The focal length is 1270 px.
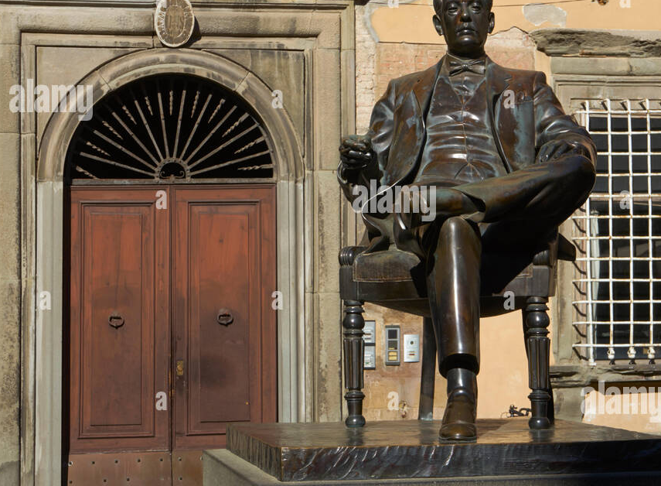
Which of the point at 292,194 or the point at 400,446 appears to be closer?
the point at 400,446

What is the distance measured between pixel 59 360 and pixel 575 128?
17.3 ft

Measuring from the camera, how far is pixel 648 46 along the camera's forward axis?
30.7 feet

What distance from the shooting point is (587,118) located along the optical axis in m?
9.43

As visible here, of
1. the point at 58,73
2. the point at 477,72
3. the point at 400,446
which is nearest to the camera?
the point at 400,446

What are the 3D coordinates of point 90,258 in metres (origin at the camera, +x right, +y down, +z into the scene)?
(-1.72, 0.11, 9.22)

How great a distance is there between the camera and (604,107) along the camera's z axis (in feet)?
31.0

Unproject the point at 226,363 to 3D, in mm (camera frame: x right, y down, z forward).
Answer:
(-760, 877, 9289)

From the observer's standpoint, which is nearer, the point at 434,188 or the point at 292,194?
the point at 434,188

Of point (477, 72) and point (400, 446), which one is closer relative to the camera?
point (400, 446)

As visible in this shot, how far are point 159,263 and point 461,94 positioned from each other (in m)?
4.74

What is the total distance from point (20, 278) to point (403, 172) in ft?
15.6

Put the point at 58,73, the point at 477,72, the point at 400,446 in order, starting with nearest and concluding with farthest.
the point at 400,446 → the point at 477,72 → the point at 58,73

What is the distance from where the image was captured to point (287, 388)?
9.17m

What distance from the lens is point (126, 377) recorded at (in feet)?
30.2

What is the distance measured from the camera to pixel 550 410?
180 inches

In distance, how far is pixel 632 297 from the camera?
30.9ft

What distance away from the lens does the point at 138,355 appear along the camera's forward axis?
9218mm

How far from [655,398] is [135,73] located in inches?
176

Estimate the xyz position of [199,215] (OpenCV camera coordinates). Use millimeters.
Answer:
(-962, -201, 9341)

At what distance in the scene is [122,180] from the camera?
930 centimetres

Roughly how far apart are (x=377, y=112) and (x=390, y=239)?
0.56 meters

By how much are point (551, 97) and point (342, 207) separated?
435 centimetres
